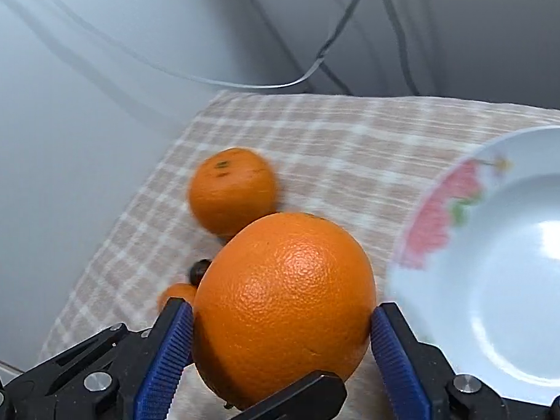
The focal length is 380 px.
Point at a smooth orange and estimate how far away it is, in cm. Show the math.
Position in the image: (232, 188)
Opposite edges: (192, 213), (271, 167)
Size in the image = sqrt((271 - 192)**2 + (213 - 167)**2) = 91 px
True size ~ 7.1 cm
Distance from the camera = focal length * true size / size in the image = 380 * 7.1 / 91 = 29.6 cm
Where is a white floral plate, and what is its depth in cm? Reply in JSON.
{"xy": [557, 263], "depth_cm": 16.1}
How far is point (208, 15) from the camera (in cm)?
48.0
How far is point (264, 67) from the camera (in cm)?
57.1
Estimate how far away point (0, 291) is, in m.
0.363
